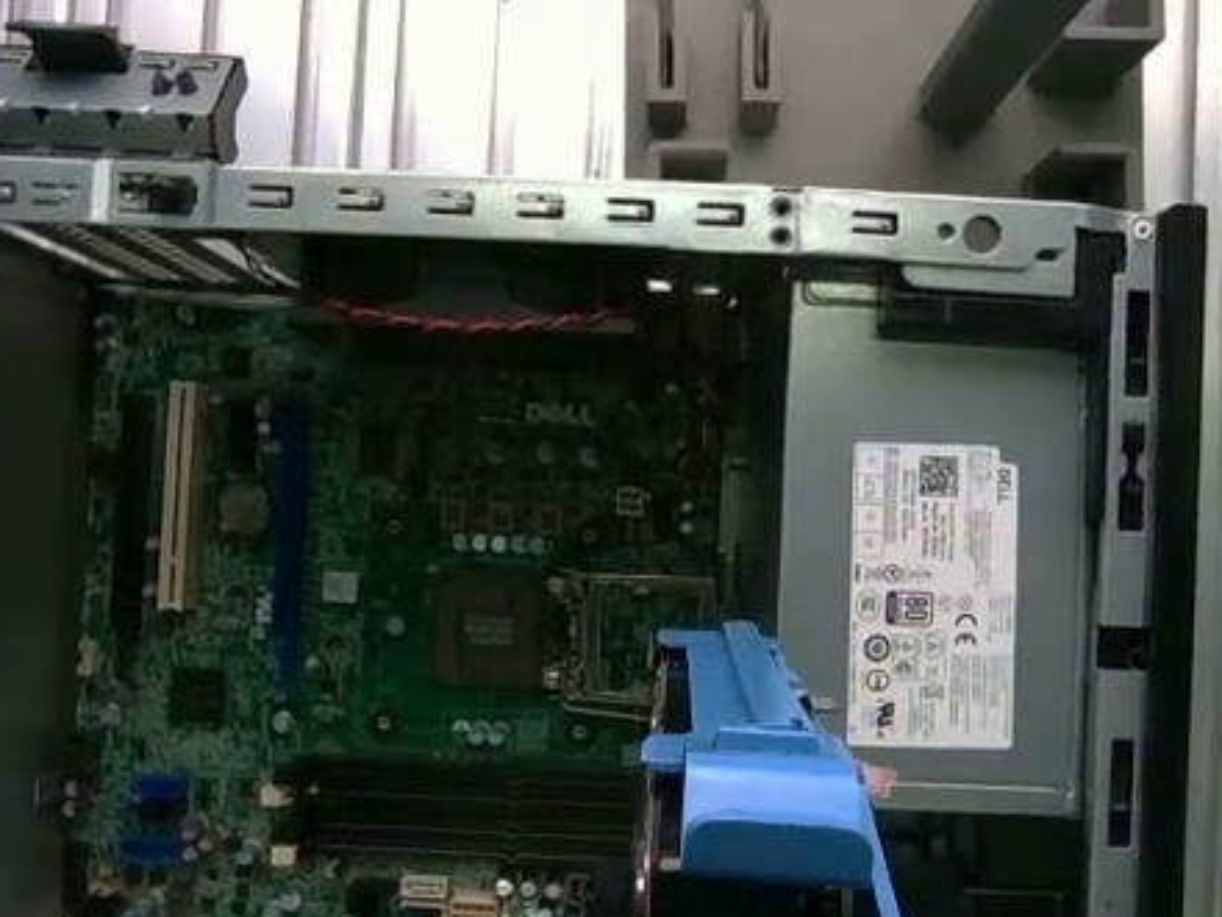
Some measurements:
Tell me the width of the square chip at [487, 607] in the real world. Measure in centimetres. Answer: It's about 4.0 cm across.
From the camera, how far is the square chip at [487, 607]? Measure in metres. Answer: The depth is 0.419 m.
